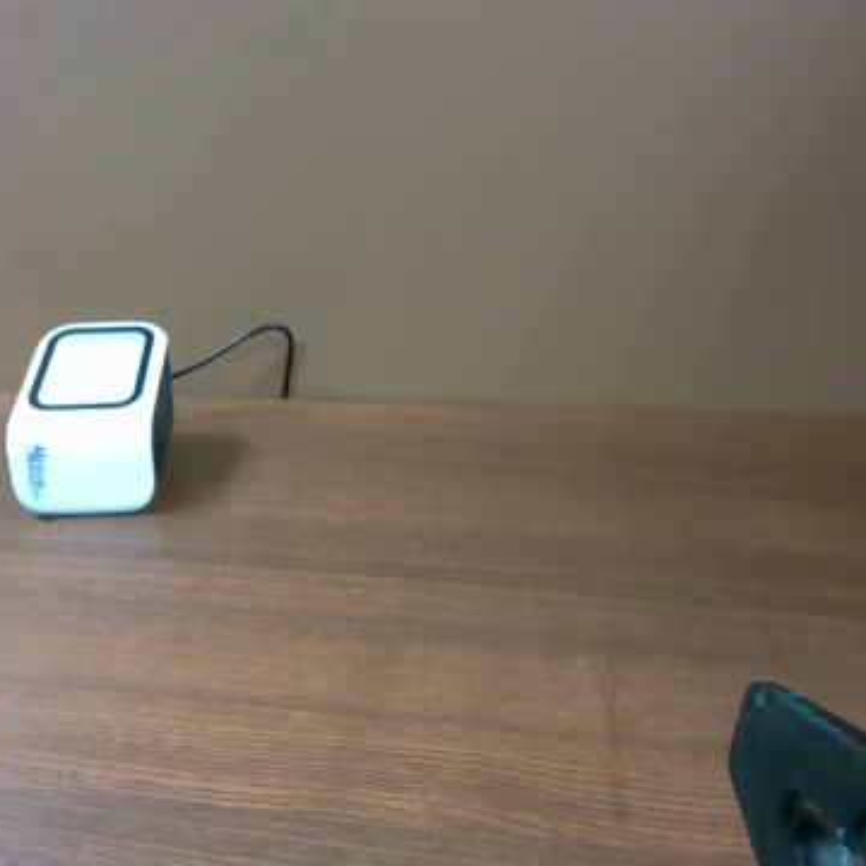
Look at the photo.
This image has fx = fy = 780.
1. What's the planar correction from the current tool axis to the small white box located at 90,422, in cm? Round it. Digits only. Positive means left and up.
[+16, -12]
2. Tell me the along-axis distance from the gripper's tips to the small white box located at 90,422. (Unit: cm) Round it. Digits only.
36
